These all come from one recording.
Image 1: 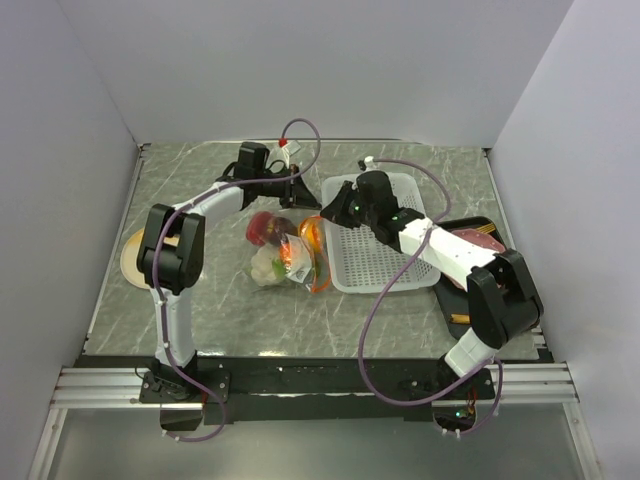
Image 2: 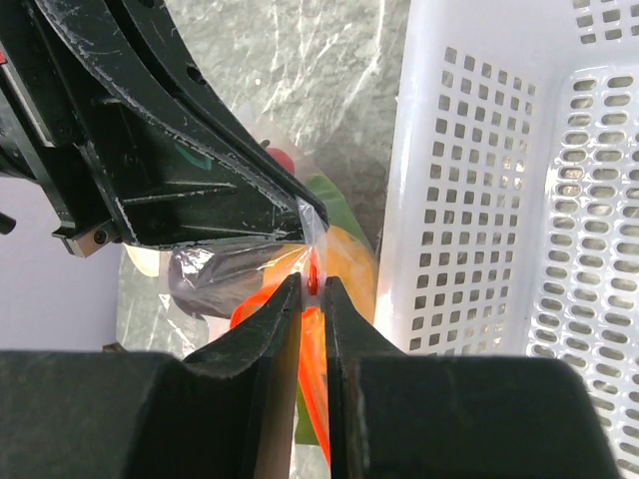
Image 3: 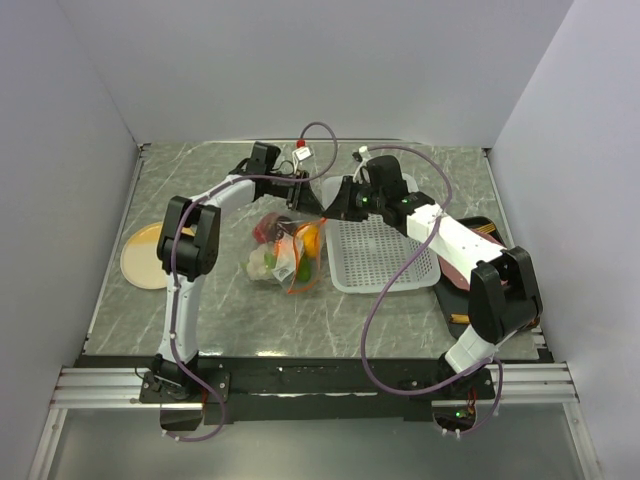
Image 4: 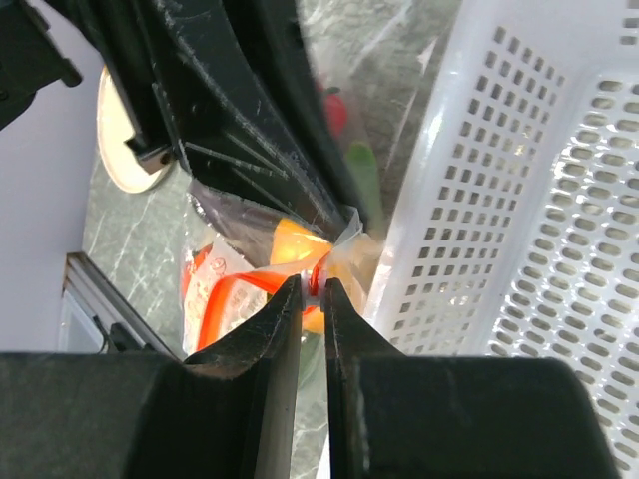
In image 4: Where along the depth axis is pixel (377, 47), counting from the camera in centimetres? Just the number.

30.6

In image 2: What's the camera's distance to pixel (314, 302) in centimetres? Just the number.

14.2

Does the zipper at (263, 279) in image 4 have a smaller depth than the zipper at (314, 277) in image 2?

No.

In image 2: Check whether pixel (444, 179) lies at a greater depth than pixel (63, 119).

Yes.

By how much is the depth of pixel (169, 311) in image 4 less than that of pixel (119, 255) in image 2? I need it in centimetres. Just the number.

17.5

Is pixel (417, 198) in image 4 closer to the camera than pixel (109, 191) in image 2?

No.

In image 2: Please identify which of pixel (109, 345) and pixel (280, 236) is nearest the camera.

pixel (280, 236)

